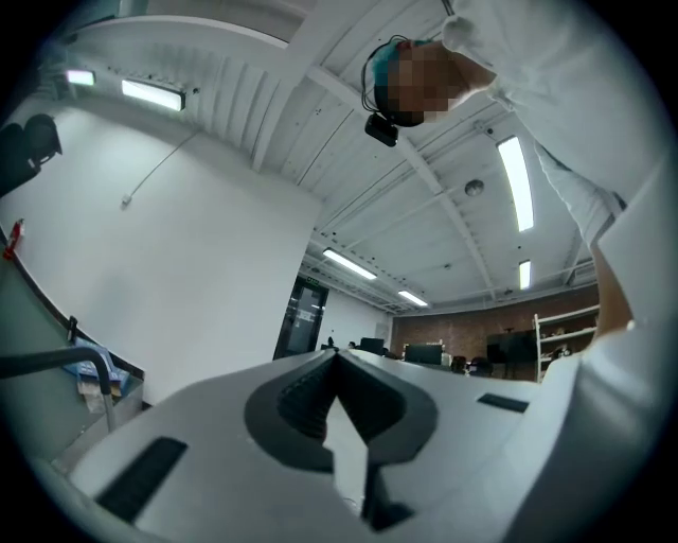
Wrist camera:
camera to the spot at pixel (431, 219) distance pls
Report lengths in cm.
Approximately 193.7 centimeters.
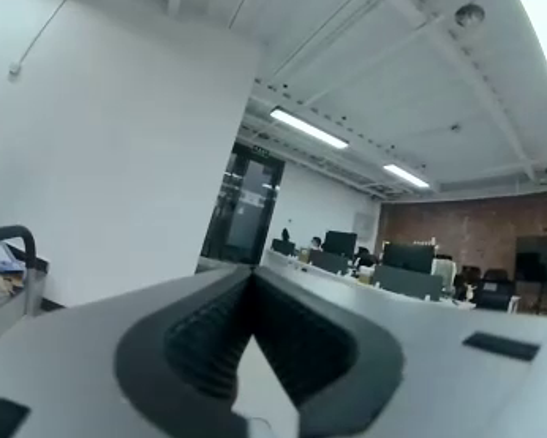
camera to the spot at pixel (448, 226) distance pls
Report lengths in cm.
Approximately 451.5 centimeters.
